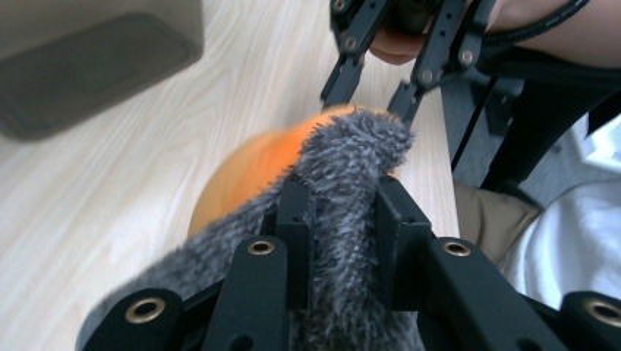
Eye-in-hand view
pixel 349,161 depth ... 97 mm
depth to pixel 421,155 ... 305 mm
pixel 19,151 camera depth ... 253 mm
